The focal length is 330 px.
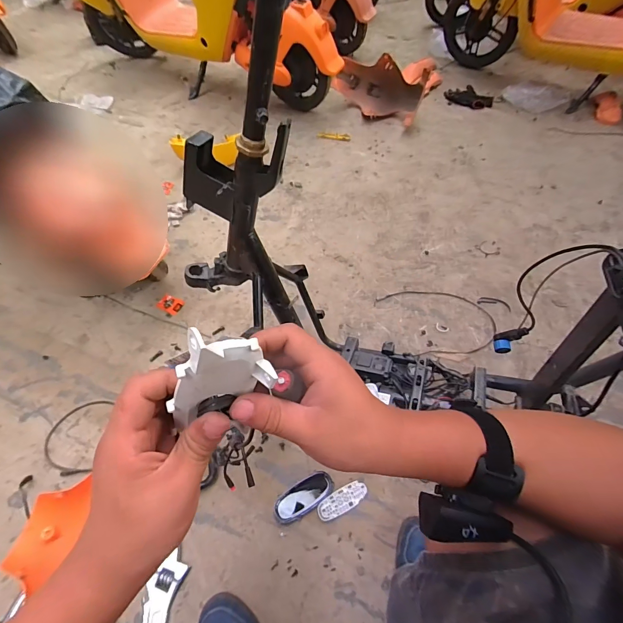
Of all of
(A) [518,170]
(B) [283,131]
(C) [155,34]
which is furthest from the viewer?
(C) [155,34]

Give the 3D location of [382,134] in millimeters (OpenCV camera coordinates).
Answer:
(331, -820, 1548)

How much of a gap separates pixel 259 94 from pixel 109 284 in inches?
34.30

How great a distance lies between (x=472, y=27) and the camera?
5.845 feet

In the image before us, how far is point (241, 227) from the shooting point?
1.828 feet

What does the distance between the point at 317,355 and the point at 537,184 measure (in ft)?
5.200

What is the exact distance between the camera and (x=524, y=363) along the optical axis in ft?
2.997

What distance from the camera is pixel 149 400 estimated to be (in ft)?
0.691

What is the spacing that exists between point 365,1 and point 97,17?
148.9 cm

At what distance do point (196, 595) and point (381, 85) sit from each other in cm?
200.8

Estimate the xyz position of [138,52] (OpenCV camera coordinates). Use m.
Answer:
(-1.046, -1.563, 2.016)

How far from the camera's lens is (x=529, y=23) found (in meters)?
1.561

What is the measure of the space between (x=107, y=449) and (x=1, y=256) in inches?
52.26

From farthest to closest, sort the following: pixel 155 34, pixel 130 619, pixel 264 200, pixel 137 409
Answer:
pixel 155 34 → pixel 264 200 → pixel 130 619 → pixel 137 409

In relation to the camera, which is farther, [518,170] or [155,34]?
[155,34]

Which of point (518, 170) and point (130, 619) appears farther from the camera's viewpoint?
point (518, 170)

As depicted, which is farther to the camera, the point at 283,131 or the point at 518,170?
the point at 518,170

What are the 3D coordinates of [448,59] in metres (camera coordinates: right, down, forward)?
(0.842, -1.555, 2.057)

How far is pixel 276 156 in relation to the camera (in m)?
0.449

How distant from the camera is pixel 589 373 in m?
0.623

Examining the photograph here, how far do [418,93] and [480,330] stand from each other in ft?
3.755

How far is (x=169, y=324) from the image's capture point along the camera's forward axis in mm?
949

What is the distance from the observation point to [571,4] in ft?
5.984
